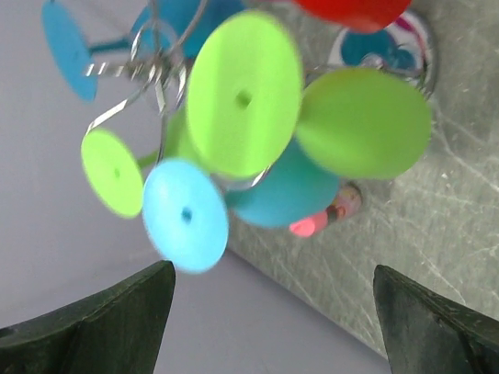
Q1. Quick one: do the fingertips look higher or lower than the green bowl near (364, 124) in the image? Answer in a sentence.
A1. In the image, the fingertips appear lower than the green bowl near (364, 124).

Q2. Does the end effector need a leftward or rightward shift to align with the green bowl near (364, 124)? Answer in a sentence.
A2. To line up with the green bowl near (364, 124), the gripper must shift right.

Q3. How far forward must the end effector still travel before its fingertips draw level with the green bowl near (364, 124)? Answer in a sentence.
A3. The remaining forward travel before the fingers are even with the green bowl near (364, 124) is 10.5 cm.

